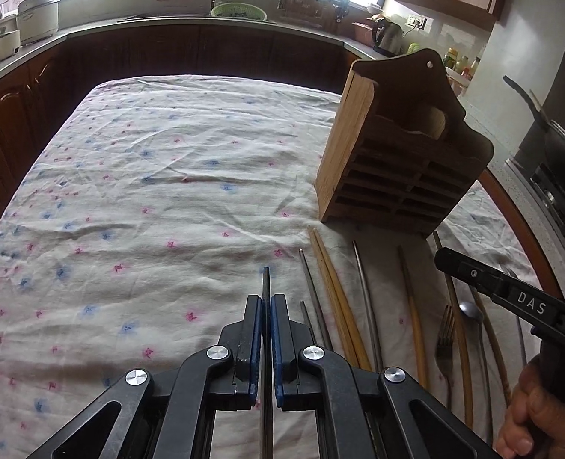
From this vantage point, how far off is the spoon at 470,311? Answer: 0.221 m
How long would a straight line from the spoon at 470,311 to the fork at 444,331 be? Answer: 0.059 m
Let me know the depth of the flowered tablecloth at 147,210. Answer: 0.210 m
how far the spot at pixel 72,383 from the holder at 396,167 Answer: 0.291 m
